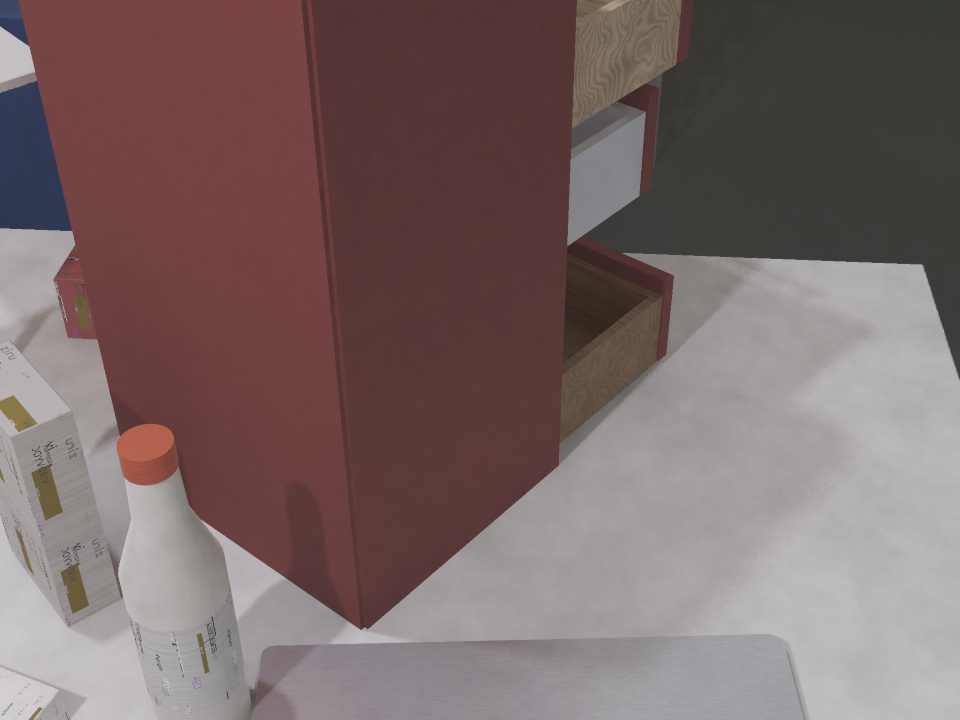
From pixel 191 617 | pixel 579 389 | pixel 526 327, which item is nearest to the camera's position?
pixel 191 617

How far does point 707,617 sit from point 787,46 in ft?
7.884

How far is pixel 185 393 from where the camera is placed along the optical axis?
899 millimetres

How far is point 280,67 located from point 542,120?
0.688 ft

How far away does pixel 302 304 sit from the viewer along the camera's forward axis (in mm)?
749

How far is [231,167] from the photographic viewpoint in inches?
28.72

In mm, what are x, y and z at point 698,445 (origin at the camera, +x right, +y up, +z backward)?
(172, -67, -1043)

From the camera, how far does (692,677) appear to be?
85.0 centimetres

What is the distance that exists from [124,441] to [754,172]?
2.085 metres

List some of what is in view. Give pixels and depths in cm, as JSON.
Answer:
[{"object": "bottle", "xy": [177, 590], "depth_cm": 73.5}]

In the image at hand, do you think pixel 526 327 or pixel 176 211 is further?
pixel 526 327

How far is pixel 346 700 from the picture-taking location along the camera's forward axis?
83.8 cm

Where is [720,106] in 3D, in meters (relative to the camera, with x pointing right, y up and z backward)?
(0.513, 0.541, -2.833)

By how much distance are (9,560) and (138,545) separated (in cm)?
27.2

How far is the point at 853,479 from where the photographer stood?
3.316 feet

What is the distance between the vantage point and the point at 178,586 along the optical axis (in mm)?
734

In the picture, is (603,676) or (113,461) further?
(113,461)

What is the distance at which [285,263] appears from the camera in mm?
740
